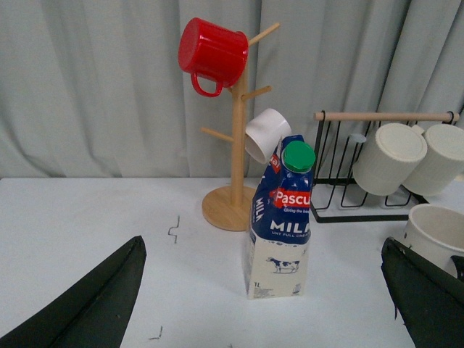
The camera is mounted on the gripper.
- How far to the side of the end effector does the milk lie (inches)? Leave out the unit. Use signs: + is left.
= -1.6
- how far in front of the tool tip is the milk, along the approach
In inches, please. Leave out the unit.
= 5.8
